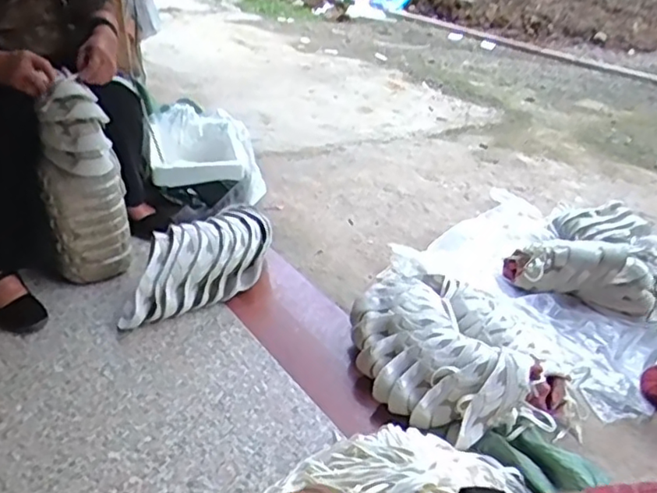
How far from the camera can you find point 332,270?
1592 mm

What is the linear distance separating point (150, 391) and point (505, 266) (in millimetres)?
1003

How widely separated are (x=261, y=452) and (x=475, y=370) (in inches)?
15.82

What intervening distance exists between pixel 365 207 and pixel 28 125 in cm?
104.4

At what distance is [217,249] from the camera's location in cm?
135.4

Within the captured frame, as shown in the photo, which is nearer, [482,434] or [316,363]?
[482,434]

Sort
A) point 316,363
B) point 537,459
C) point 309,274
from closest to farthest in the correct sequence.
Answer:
1. point 537,459
2. point 316,363
3. point 309,274

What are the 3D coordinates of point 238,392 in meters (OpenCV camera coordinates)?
(-0.174, 0.281, 1.159)

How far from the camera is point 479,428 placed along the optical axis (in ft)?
3.406

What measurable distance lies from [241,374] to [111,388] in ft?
0.811

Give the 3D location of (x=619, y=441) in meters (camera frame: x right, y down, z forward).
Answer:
(0.584, 0.391, 1.209)

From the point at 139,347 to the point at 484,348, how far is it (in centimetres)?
69.9

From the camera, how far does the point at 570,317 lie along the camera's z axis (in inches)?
60.54

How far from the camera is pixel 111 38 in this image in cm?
143.4

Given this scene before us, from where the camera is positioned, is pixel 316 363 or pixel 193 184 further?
pixel 193 184

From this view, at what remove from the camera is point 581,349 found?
1.431 meters

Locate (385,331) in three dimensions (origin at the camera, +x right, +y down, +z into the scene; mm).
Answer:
(115, 172, 1214)

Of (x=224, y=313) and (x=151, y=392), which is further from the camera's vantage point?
(x=224, y=313)

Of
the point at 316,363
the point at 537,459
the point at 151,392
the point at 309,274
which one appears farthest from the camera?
the point at 309,274

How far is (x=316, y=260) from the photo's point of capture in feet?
5.309

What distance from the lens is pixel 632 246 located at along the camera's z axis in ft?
5.599

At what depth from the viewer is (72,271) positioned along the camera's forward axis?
4.630ft

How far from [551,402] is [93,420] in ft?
2.811
